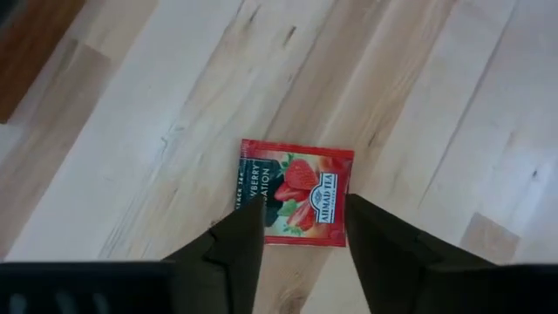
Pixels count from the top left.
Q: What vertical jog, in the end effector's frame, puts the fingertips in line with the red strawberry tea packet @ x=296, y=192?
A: 0.027 meters down
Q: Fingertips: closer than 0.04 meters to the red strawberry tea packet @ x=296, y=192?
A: no
